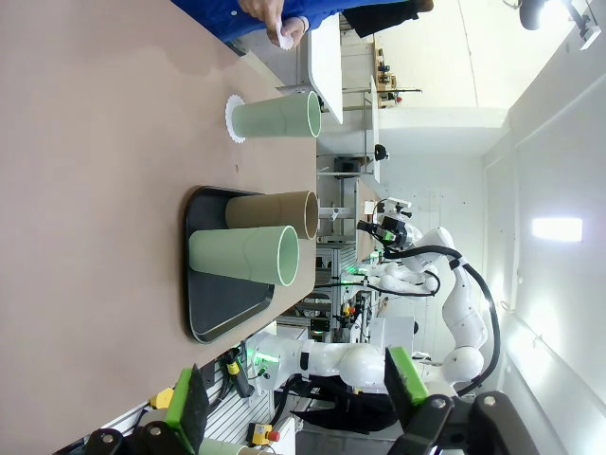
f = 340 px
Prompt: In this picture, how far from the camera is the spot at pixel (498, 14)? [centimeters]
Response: 322.8 cm

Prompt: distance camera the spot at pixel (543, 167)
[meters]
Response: 2.857 m

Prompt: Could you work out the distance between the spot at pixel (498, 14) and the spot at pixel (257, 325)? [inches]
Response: 183.4 in

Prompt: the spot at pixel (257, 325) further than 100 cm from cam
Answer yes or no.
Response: no

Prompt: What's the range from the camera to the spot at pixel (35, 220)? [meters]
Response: 0.258 m

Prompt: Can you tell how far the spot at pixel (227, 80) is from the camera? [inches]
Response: 22.1 in

